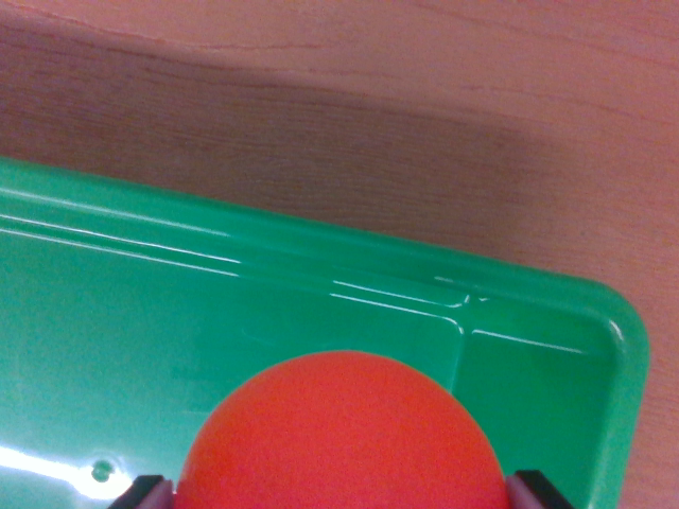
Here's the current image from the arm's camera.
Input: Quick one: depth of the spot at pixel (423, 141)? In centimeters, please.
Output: about 33.8 centimeters
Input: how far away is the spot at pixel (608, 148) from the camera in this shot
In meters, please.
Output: about 0.341 meters
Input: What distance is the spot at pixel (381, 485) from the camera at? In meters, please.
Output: about 0.111 meters
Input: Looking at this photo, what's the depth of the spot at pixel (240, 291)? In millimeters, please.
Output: about 335 millimeters
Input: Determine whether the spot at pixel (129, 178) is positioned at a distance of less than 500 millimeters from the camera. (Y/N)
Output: Y
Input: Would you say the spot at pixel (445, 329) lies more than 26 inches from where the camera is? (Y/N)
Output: N
